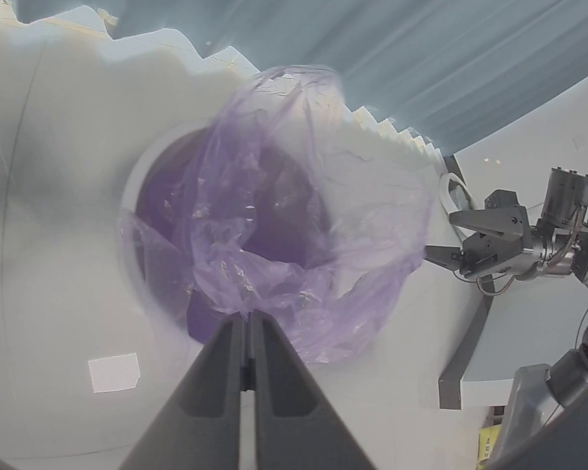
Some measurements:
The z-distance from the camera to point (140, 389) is 30.8 cm.
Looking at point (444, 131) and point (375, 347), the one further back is point (444, 131).
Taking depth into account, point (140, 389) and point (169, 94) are 55.2 cm apart.
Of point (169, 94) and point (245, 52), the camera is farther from point (245, 52).
